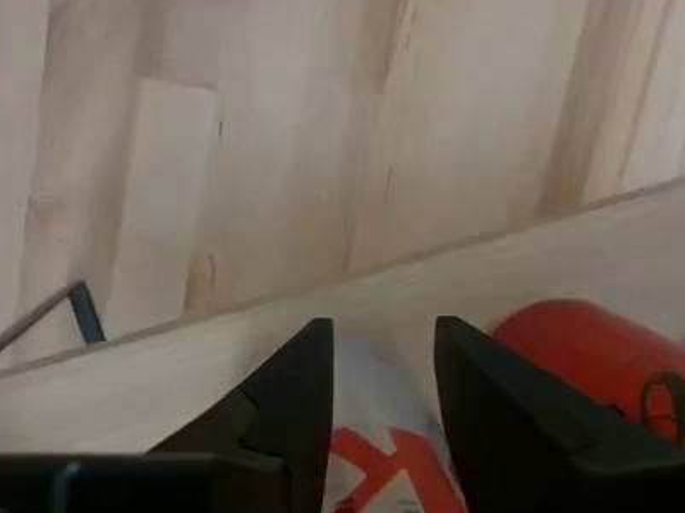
the point at 54,28 or the point at 306,331 nearer to camera
Answer in JSON. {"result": "point at 306,331"}
Next: the point at 294,35 or the point at 84,424, which is closer to the camera? Answer in JSON. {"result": "point at 84,424"}
Nearer to camera: the point at 594,211, or the point at 321,328? Answer in JSON. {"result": "point at 321,328"}
Guess how far the point at 6,112 is from the lens. (in inches) Answer in JSON. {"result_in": 11.6}
Not the pixel distance, the real one: how far is the point at 6,112 from the point at 294,35 in inches? Answer in JSON. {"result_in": 6.4}
